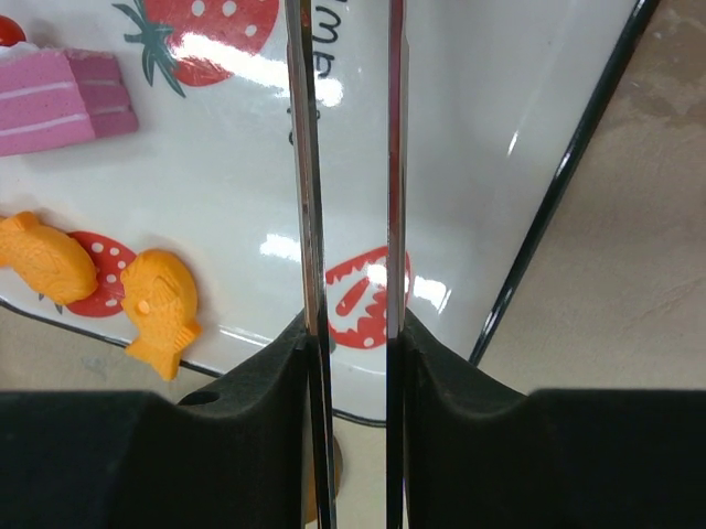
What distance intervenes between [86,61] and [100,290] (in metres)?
0.113

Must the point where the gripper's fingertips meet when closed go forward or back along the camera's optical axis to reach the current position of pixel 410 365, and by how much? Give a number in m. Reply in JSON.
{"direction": "back", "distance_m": 0.053}

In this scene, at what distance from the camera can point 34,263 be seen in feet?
0.661

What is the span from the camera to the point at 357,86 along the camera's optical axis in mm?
169

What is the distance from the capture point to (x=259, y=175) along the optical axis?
190 mm

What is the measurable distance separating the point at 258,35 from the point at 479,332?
0.152 meters

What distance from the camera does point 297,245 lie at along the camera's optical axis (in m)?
0.200

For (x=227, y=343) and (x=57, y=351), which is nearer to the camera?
(x=227, y=343)

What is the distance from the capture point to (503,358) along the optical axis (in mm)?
215

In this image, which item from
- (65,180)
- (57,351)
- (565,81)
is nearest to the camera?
(565,81)

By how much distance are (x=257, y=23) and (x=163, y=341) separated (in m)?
0.145

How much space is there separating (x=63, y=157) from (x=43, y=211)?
1.27 inches

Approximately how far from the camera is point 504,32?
15.4 centimetres

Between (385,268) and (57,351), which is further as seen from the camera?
(57,351)

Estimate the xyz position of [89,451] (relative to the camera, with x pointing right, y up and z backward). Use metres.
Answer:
(-0.020, -0.013, -0.032)

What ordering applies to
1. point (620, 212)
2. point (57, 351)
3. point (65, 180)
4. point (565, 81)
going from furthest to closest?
point (57, 351)
point (65, 180)
point (620, 212)
point (565, 81)

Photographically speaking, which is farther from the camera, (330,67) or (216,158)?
(216,158)

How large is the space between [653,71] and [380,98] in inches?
3.96

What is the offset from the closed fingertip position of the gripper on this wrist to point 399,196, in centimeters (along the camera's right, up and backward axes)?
(1.8, 4.7, -3.4)

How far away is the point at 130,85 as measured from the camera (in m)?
0.180

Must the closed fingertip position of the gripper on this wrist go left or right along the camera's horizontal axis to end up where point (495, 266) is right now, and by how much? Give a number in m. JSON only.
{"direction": "right", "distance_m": 0.059}

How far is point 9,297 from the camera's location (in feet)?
0.723

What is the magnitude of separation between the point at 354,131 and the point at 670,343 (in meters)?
0.174

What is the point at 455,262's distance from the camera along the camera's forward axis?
193 mm

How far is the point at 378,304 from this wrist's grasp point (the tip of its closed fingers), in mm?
58

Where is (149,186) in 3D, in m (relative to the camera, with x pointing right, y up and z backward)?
(-0.097, 0.039, -0.198)

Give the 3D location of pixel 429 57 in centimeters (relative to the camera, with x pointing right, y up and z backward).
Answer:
(2.6, 8.0, -16.1)
